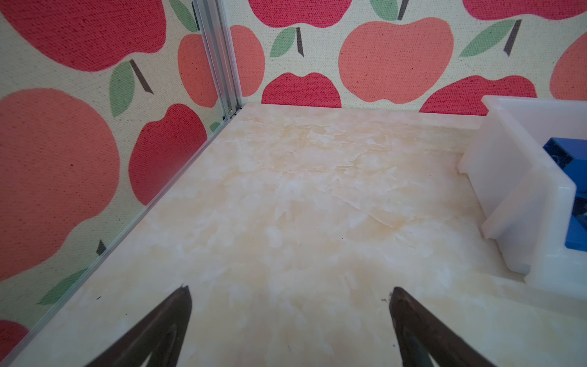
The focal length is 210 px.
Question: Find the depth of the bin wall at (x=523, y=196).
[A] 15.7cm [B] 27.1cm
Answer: [A] 15.7cm

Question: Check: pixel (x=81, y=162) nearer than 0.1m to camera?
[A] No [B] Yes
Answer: [A] No

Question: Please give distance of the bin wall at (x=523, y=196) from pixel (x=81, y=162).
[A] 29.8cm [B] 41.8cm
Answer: [B] 41.8cm

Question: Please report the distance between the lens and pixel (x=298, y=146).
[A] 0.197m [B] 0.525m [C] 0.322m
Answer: [C] 0.322m

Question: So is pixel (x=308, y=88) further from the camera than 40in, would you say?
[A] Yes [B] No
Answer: [B] No

